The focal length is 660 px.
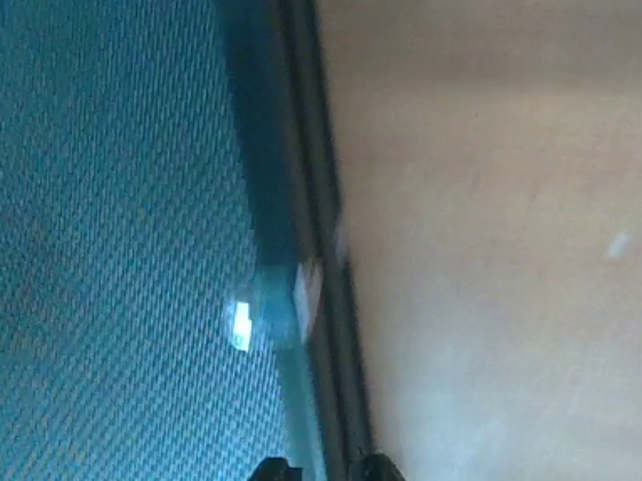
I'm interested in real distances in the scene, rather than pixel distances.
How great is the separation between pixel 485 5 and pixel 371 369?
101 mm

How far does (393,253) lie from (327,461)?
2.34 inches

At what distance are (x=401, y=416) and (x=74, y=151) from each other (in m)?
0.118

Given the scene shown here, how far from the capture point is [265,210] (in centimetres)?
17.1

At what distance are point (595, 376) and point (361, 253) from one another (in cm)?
7.2

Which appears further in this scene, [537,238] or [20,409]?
[20,409]

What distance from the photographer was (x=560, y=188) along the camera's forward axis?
16.9 centimetres

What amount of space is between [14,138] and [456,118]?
12.1cm

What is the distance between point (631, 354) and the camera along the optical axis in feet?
0.569

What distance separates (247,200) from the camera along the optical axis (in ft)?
0.564

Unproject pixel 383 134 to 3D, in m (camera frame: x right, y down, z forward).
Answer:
(0.016, -0.028, 0.174)

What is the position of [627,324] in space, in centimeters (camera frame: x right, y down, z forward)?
(8.1, 2.2, 17.2)

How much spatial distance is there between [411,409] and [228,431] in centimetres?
5.2

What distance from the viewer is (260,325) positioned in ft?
0.580

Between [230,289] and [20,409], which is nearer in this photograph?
[230,289]

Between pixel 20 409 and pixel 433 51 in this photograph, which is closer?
pixel 433 51

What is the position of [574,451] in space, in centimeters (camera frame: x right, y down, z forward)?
(7.1, 5.9, 18.2)

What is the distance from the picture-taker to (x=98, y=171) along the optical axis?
0.179 meters

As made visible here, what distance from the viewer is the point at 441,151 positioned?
172 mm

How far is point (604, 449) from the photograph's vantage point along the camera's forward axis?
180mm

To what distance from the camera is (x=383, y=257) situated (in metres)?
0.180
